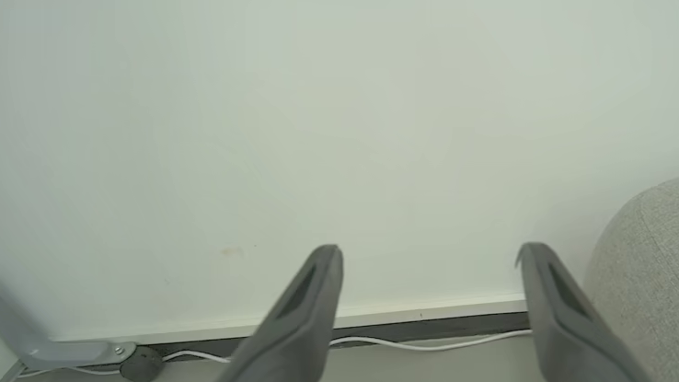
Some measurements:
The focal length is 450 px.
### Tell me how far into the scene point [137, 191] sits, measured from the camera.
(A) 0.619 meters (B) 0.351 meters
A

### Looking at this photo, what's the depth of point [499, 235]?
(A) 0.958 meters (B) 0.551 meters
B

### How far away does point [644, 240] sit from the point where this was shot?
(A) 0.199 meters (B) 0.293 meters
B

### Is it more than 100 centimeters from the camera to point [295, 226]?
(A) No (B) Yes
A

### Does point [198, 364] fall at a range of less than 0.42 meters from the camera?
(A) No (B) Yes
A

